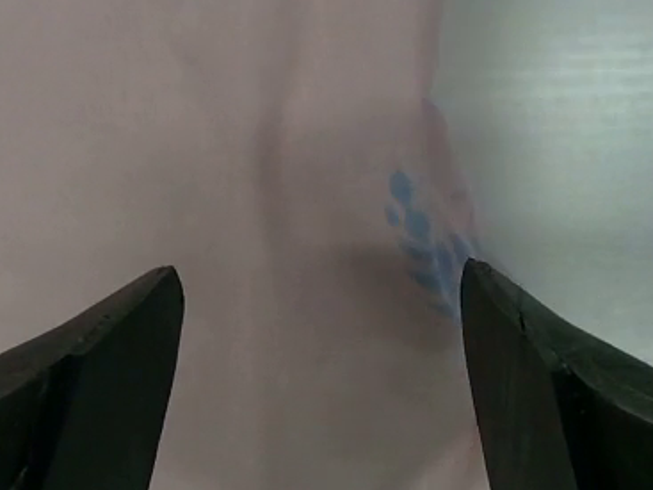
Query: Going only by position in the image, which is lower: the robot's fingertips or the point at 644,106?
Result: the robot's fingertips
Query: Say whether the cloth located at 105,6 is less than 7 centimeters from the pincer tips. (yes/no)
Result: no
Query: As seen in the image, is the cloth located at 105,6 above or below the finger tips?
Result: above
